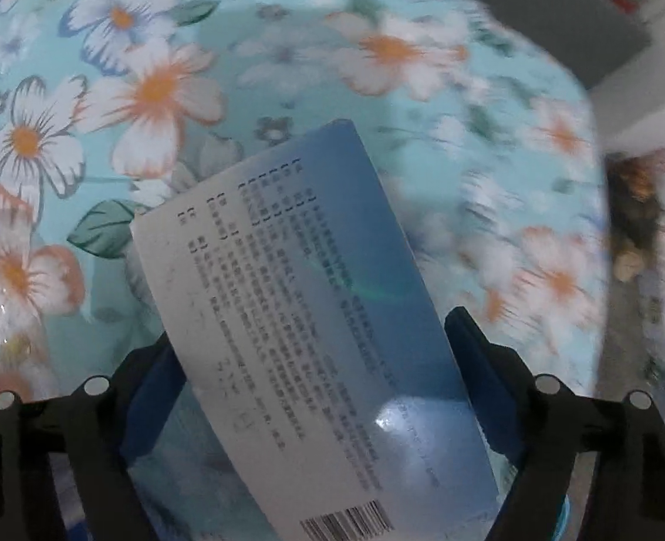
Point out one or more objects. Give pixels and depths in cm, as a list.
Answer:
- floral table (216, 40): 14.4 cm

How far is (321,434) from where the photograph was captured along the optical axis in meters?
0.090

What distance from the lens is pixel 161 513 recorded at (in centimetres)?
11.8

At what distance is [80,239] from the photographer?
4.87 inches

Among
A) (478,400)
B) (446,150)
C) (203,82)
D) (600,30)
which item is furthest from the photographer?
(600,30)

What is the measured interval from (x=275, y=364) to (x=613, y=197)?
1157 millimetres

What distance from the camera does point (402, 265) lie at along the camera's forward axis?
0.091 m

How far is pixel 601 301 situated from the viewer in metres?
0.193

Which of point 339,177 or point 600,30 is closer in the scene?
point 339,177

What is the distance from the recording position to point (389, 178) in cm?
15.6

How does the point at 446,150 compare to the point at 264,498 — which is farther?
the point at 446,150

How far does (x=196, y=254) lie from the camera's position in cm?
9.2

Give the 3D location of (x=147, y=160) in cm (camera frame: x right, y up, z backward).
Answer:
(-7.8, 4.4, -13.3)

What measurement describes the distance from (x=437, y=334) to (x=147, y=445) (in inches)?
3.10

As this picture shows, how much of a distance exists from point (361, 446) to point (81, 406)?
0.071m

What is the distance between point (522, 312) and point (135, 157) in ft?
0.656

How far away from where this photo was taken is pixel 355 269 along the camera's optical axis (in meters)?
0.091

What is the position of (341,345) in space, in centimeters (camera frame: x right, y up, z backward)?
(0.2, -1.9, -9.1)
